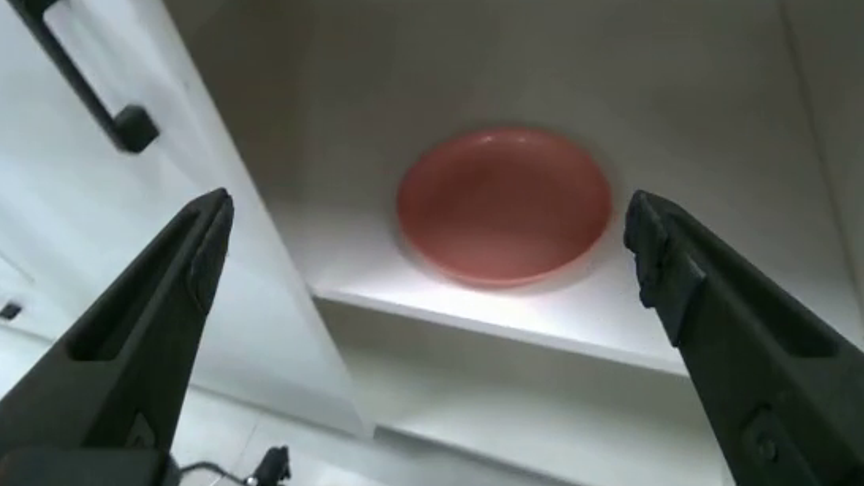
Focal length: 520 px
**For a 9.2 centimeters opening, is the red dish narrow enough? (yes/no)**
No.

**what is distance of the red dish to the camera
In cm, please.**
42.9

